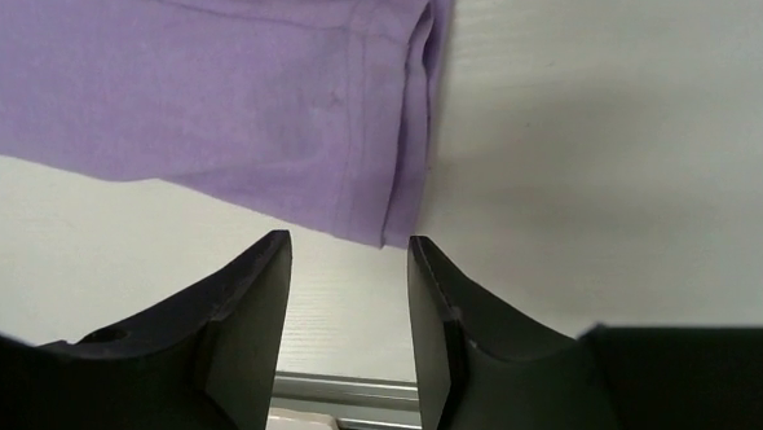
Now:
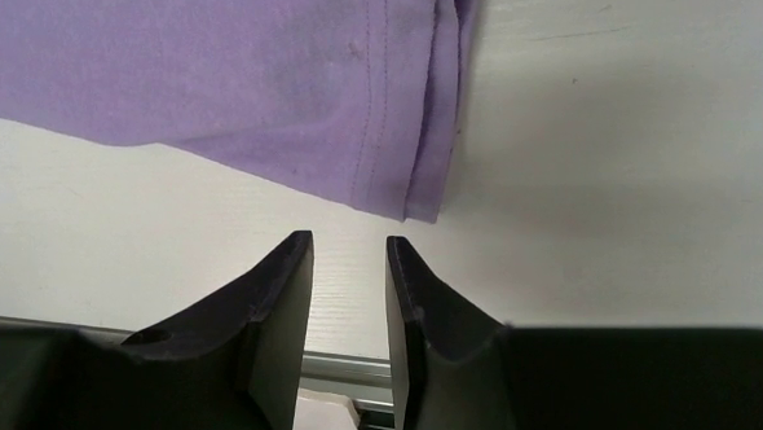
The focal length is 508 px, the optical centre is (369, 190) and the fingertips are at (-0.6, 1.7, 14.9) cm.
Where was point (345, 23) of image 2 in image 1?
[328, 76]
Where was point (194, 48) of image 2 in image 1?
[191, 95]
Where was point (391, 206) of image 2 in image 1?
[370, 234]
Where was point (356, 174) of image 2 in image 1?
[337, 206]
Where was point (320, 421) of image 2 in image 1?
out of view
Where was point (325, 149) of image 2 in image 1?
[309, 184]
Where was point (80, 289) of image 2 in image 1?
[68, 316]
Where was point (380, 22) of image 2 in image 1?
[359, 76]
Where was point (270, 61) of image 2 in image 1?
[261, 107]
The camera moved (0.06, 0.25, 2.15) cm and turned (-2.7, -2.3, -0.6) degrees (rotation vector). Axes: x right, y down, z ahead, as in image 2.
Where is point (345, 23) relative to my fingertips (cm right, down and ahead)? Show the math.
In image 1: (328, 76)
Lens distortion: small
With the camera's turn undone = (328, 76) rotated by (2.7, 2.3, 0.6) degrees = (349, 51)
Disparity in y = 51 - 23 = 28 px
Pixels from centre = 51 - 190 = -139 px
Depth = (focal length * move down - pixels from centre * move ahead) / disparity = (508 * 0.25 - (-139) * 2.15) / 28 = (127 - (-298.85)) / 28 = 425.85 / 28 = 15.2 cm
Right of the camera = (x - centre x) * depth / focal length = (345 - 369) * 15.2 / 508 = -0.7 cm
Down from the camera = (y - centre y) * depth / focal length = (23 - 190) * 15.2 / 508 = -5.0 cm
From the fingertips = (right, down, depth) - fingertips = (-0.7, -5.0, 15.2) - (-0.6, 1.7, 14.9) = (-0.1, -6.7, 0.3) cm
Is that point where the fingertips would close? no
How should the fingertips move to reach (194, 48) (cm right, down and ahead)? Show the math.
In image 1: (191, 95)
Lens distortion: small
With the camera's turn undone = (191, 95) rotated by (2.7, 2.3, 0.6) degrees = (213, 70)
Disparity in y = 70 - 48 = 22 px
Pixels from centre = 70 - 190 = -120 px
Depth = (focal length * move down - pixels from centre * move ahead) / disparity = (508 * 0.25 - (-120) * 2.15) / 22 = (127 - (-258)) / 22 = 385 / 22 = 17.5 cm
Right of the camera = (x - centre x) * depth / focal length = (194 - 369) * 17.5 / 508 = -6.0 cm
Down from the camera = (y - centre y) * depth / focal length = (48 - 190) * 17.5 / 508 = -4.9 cm
From the fingertips = (right, down, depth) - fingertips = (-6.0, -4.9, 17.5) - (-0.6, 1.7, 14.9) = (-5.4, -6.6, 2.6) cm
Is that point where the fingertips would close? no
